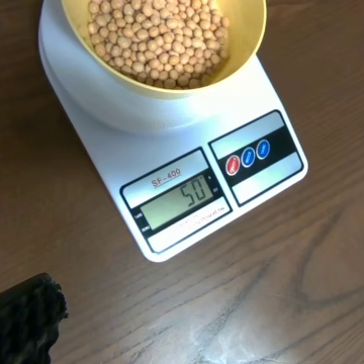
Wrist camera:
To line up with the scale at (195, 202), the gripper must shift left.
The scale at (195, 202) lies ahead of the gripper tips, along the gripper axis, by 0.14 m.
